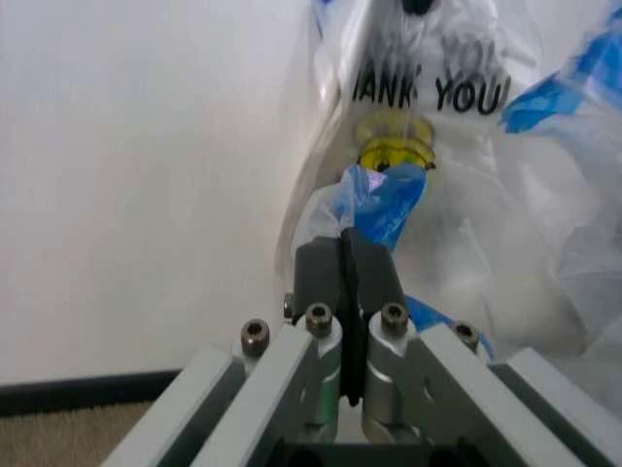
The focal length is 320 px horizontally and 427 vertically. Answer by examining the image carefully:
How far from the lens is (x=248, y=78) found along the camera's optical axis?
38.9 centimetres

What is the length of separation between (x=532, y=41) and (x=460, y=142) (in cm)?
12.0

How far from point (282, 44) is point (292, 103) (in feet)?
0.179

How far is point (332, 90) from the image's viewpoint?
32.6 centimetres

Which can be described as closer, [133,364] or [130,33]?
[130,33]

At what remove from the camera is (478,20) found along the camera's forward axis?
37.5cm

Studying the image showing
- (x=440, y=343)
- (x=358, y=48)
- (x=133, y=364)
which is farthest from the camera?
(x=133, y=364)

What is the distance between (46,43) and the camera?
0.334m

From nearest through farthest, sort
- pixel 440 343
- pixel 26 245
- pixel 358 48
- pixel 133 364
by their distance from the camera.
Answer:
pixel 440 343 → pixel 358 48 → pixel 26 245 → pixel 133 364

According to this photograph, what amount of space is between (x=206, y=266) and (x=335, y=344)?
1.397ft

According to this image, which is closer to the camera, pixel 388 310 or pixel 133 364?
pixel 388 310

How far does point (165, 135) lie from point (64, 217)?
159mm

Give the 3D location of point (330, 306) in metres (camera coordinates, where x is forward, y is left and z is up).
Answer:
(0.092, -0.006, -0.016)

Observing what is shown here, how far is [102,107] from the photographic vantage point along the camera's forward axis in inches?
14.48

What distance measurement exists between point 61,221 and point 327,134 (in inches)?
14.01

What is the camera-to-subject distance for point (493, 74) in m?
0.389

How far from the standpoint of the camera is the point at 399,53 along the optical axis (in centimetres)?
38.9

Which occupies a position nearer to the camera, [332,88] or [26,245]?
[332,88]

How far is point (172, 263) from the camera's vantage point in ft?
1.521

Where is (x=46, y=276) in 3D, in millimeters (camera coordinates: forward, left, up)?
(432, 366, -43)

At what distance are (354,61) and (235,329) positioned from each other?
1.216 ft

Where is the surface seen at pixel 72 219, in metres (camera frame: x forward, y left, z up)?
(0.410, 0.312, 0.015)

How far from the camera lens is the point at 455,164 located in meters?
0.436
